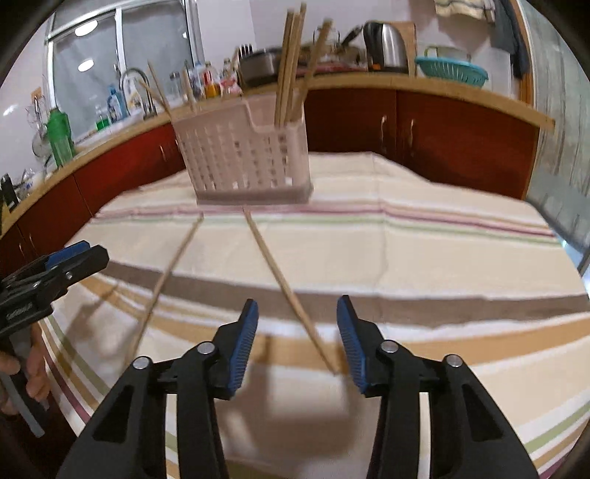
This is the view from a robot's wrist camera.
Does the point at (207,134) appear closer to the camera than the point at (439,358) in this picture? no
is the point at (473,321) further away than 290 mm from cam no
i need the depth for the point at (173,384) 63 mm
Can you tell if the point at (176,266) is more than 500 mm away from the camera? no
